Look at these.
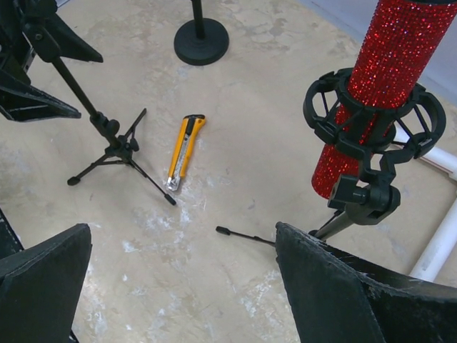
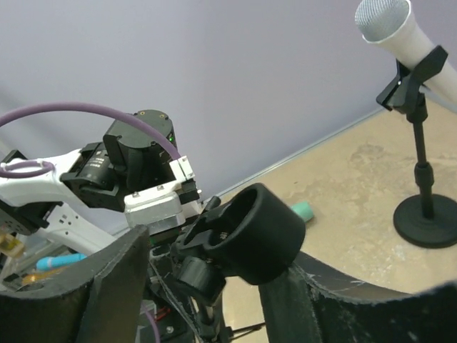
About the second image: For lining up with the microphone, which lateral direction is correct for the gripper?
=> right
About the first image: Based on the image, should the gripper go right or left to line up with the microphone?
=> right
